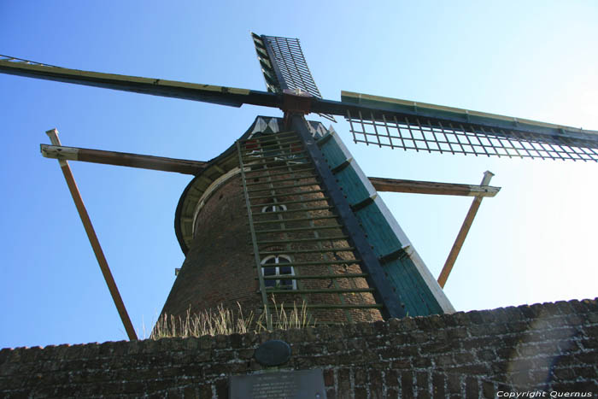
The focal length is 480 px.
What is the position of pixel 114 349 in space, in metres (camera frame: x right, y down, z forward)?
(-1.18, 0.96, 3.08)

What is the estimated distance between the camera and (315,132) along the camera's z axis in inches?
332

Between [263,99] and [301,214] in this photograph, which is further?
[263,99]

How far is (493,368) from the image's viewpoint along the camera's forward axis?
2898 millimetres

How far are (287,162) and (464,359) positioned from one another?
474 centimetres

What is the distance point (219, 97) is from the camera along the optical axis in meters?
8.48

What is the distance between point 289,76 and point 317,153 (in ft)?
17.0

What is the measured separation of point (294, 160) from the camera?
6.92 metres

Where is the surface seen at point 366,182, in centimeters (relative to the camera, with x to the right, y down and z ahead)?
(78, -20, 556)

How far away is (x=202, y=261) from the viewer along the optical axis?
7.14 m

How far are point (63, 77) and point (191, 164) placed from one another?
263 cm

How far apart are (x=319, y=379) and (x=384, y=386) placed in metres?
0.38

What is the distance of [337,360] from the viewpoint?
2.95 meters

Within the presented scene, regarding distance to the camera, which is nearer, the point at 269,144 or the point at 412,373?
the point at 412,373

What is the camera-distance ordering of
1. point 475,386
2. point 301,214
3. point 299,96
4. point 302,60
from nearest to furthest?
1. point 475,386
2. point 301,214
3. point 299,96
4. point 302,60

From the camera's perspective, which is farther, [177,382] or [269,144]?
[269,144]

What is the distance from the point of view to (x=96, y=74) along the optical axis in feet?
27.3

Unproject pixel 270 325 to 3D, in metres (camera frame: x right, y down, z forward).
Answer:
(-0.20, 0.87, 3.36)

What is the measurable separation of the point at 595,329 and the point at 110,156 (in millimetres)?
7514

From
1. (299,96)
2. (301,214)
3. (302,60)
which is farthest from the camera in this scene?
(302,60)

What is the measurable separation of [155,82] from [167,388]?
6354 mm

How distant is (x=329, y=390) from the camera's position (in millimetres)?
2832

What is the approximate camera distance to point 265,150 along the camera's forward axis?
749 centimetres
